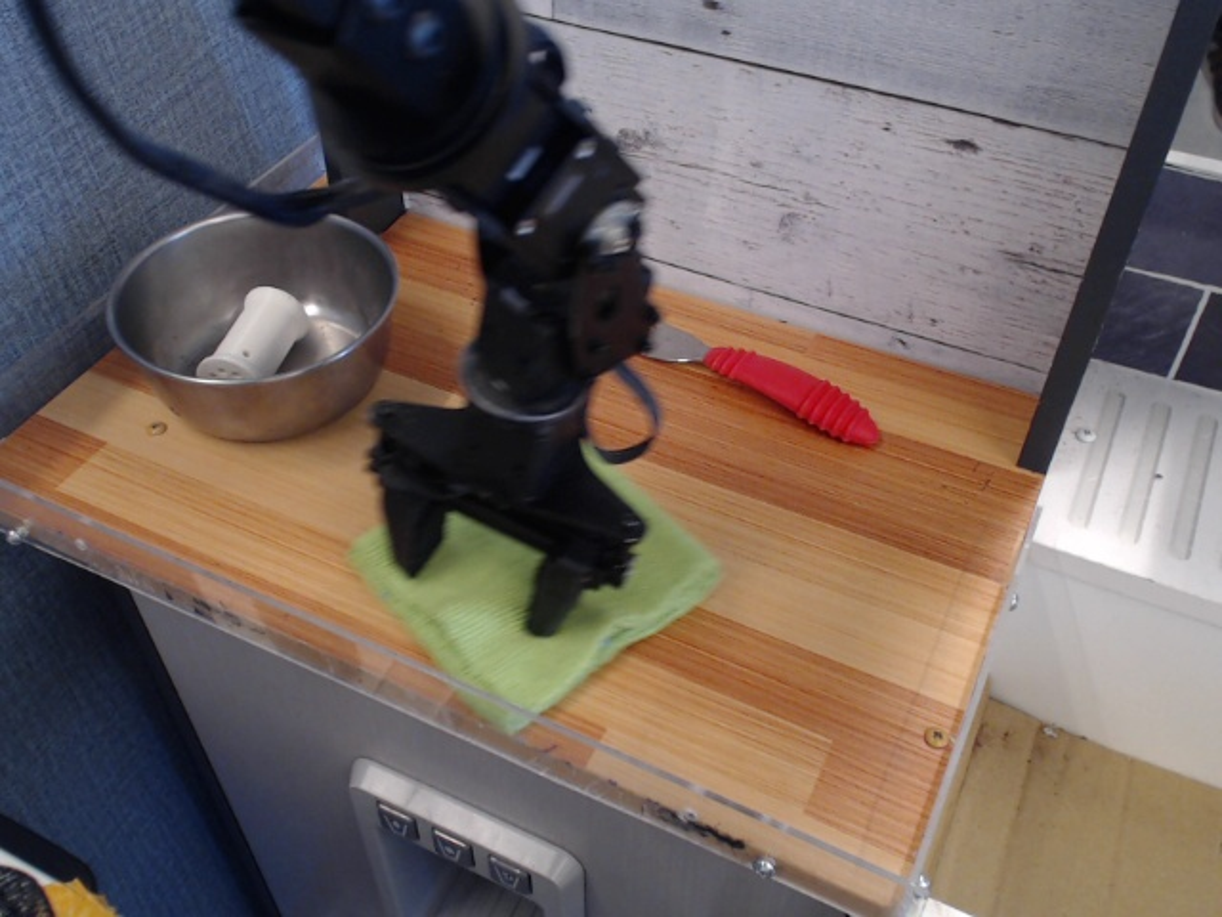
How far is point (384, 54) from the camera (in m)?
0.209
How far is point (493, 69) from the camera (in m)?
0.230
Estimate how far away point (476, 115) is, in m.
0.231
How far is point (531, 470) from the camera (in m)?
0.374
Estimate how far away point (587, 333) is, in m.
0.330
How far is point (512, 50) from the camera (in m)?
0.232
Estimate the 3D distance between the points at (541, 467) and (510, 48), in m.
0.169
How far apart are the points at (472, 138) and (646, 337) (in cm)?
13.3
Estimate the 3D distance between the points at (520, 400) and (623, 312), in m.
0.042
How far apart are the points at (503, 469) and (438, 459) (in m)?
0.027
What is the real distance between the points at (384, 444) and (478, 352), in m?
0.071
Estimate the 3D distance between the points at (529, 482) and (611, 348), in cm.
5.7
